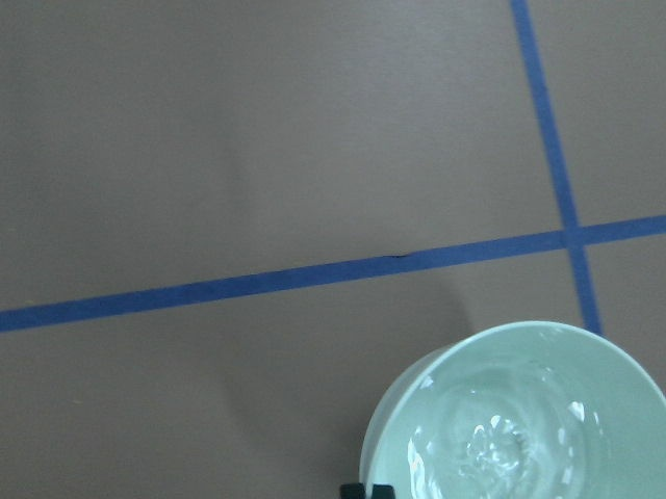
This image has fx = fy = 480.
Give me the difference in range between the spot at pixel [503, 241] and the spot at pixel [496, 351], the first being farther.
a: 27mm
b: 45mm

b

